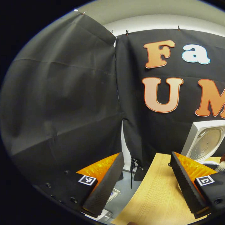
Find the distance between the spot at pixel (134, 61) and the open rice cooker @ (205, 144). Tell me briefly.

Straight line: 90.6 centimetres.

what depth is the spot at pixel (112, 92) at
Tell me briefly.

86.7 centimetres, roughly.

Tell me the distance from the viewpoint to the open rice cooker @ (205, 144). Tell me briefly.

Looks like 25.0 centimetres.

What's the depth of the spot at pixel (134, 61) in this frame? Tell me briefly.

About 80.2 centimetres from the camera.

